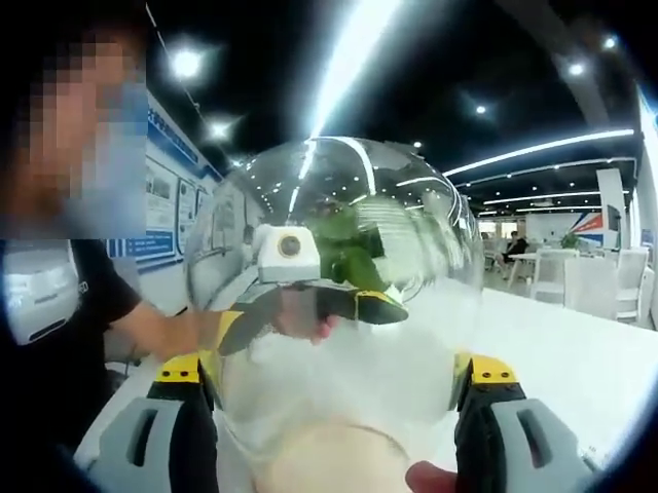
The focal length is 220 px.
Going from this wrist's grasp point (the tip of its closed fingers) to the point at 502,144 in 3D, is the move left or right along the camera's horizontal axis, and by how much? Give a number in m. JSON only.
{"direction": "right", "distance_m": 2.794}

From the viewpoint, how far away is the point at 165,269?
75.51 inches

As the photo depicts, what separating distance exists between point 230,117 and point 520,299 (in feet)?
11.970

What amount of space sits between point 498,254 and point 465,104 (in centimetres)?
316.4

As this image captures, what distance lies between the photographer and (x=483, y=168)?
3.558 meters

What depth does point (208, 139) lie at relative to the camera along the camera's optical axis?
2.821 m

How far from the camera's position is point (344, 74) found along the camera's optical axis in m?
1.811

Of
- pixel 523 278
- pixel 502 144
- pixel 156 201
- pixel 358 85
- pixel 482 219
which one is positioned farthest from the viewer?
pixel 482 219

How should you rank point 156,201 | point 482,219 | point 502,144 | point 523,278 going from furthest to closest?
point 482,219 > point 523,278 > point 502,144 > point 156,201

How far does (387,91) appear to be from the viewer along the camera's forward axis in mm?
2086

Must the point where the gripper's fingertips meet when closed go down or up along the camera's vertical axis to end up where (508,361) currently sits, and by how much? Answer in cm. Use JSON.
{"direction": "down", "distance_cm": 15.5}

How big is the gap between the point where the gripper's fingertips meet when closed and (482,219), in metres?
6.551

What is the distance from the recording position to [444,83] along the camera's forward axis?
5.657 feet

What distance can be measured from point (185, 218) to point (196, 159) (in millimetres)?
1045

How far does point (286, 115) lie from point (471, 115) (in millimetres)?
2649

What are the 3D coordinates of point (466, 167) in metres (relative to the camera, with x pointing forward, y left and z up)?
(3.737, -2.697, 1.784)

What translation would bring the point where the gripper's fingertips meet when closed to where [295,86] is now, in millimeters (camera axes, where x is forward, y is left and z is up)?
(1873, 519, 2044)

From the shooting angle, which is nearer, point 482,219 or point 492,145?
point 492,145

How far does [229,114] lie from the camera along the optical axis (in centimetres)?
235.9

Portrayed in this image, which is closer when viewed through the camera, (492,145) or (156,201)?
(156,201)

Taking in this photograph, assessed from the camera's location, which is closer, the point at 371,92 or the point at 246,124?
the point at 371,92

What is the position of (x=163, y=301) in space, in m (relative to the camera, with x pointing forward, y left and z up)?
(1.811, 1.955, -0.550)

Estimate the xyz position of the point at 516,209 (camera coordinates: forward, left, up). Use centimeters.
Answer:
(439.3, -493.1, 120.5)

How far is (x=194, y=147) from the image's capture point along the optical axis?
2566mm

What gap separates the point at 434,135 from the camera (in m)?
2.872

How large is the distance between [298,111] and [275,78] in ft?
2.339

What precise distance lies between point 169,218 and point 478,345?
116.78 inches
